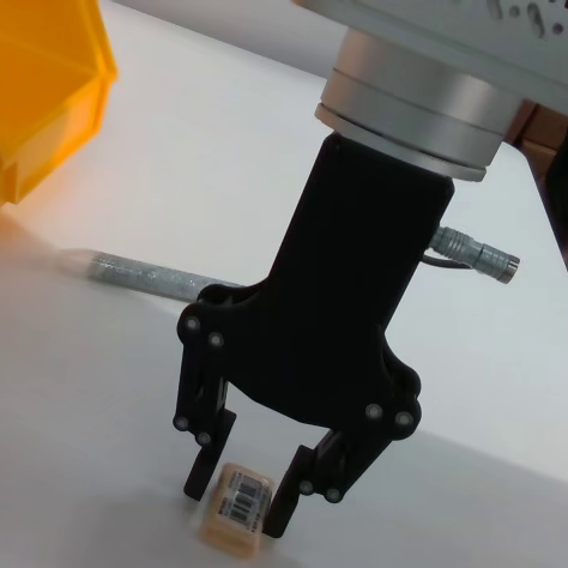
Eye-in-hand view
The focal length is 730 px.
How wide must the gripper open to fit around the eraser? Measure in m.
0.022

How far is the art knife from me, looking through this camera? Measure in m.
0.377

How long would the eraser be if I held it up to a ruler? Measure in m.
0.034

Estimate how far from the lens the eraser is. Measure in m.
0.283

